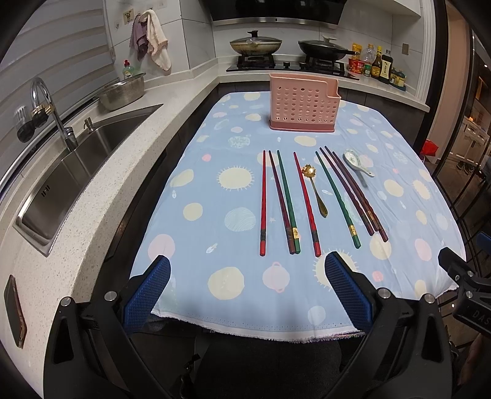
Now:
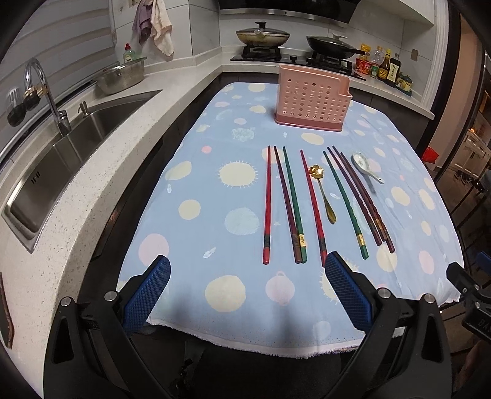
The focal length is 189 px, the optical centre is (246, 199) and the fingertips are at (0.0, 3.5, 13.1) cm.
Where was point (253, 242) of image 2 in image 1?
[251, 236]
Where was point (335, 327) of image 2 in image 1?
[330, 313]
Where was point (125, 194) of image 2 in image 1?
[134, 200]
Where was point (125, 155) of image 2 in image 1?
[132, 166]
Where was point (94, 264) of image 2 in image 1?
[107, 264]
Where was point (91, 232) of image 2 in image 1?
[105, 235]
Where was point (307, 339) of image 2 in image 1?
[303, 324]
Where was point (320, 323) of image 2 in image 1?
[314, 308]
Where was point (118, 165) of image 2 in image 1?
[127, 175]
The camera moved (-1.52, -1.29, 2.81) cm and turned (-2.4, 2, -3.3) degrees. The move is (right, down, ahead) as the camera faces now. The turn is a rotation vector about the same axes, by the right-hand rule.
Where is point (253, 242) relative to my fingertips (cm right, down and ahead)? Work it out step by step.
Match in image 1: (251, 236)
Lens distortion: small
Corrected for the turn = (251, 236) rotated by (2.4, -2, 3.3) degrees = (242, 228)
Disparity in y = 228 - 242 = -14 px
Pixels from centre = 228 - 199 = 29 px
Depth = (focal length * move down - pixels from centre * move ahead) / disparity = (189 * (-1.29) - 29 * 2.81) / (-14) = (-243.81 - 81.49) / (-14) = -325.3 / (-14) = 23.2 cm
Right of the camera ≈ 1.0 cm
Down from the camera ≈ 5.4 cm
Offset = (right, down, depth) - fingertips = (1.0, 5.4, 23.2) - (0.0, 3.5, 13.1) = (1.0, 1.9, 10.1) cm
Would the fingertips close on that exact spot? no
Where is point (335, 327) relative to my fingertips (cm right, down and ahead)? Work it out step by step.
Match in image 1: (330, 313)
Lens distortion: too large to triangulate
Depth ≈ 16.3 cm
Right of the camera ≈ 10.4 cm
Down from the camera ≈ 14.9 cm
Offset = (right, down, depth) - fingertips = (10.4, 14.9, 16.3) - (0.0, 3.5, 13.1) = (10.4, 11.4, 3.2) cm
Would the fingertips close on that exact spot? no
